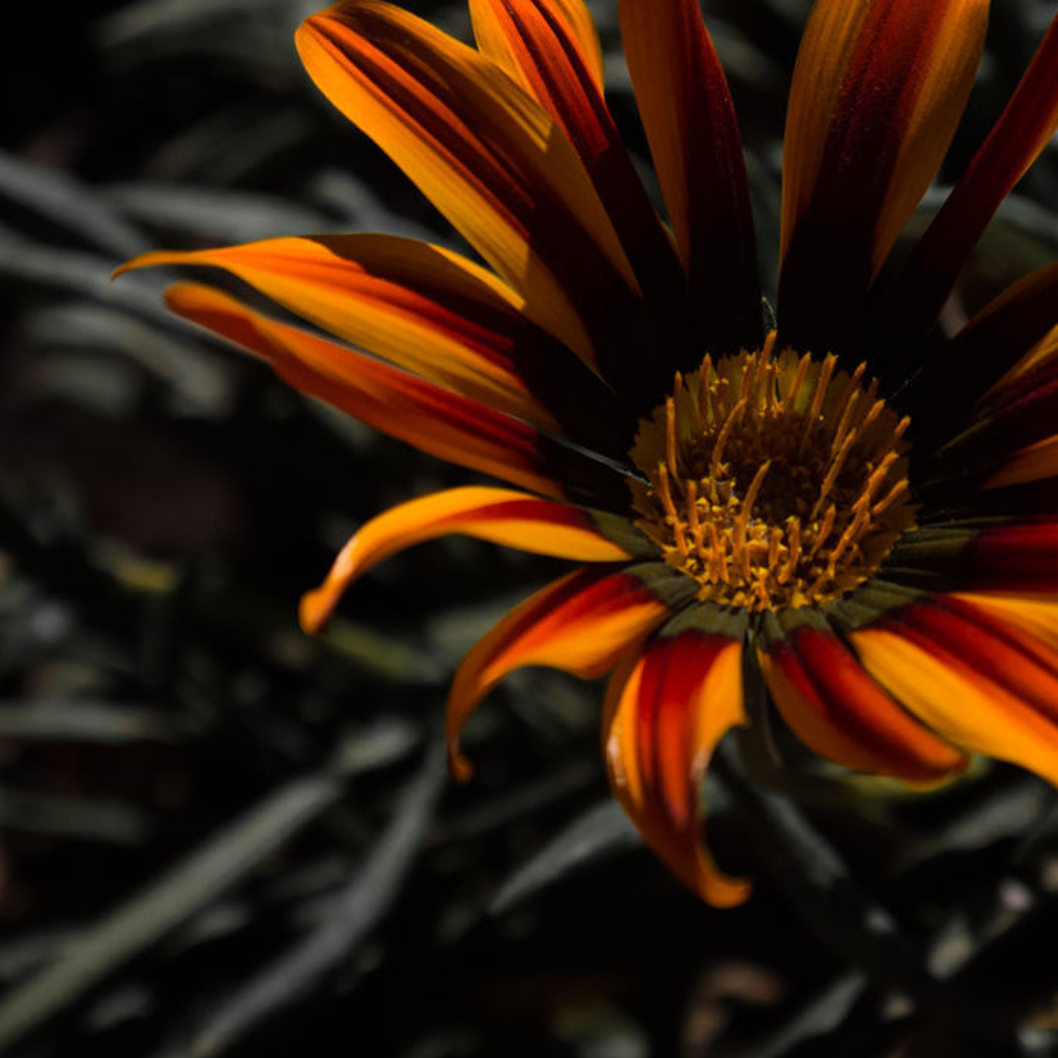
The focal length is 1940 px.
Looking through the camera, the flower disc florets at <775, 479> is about 116 mm away.
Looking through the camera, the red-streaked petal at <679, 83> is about 106 mm away.
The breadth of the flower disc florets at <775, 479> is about 16 mm.
